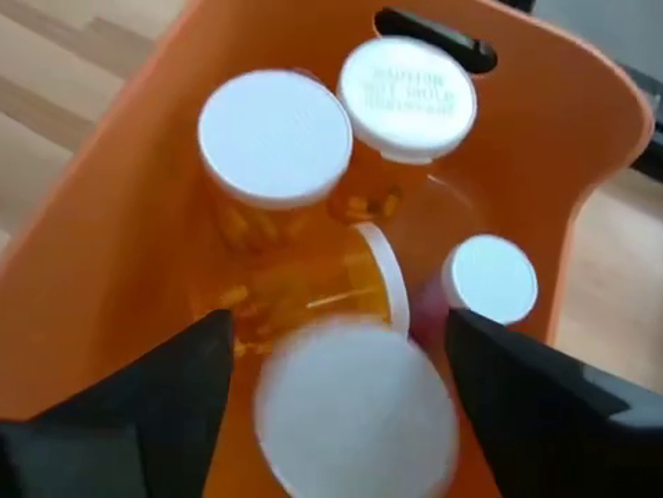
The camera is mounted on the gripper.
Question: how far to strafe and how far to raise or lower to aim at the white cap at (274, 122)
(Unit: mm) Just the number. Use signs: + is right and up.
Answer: -19, 45

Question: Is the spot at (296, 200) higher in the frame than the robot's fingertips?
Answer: Yes

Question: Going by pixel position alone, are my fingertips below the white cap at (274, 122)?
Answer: Yes

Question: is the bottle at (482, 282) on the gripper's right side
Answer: Yes

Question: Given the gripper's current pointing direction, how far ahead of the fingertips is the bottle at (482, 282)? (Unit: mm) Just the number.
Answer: 41

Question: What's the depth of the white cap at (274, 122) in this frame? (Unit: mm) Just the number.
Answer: 123

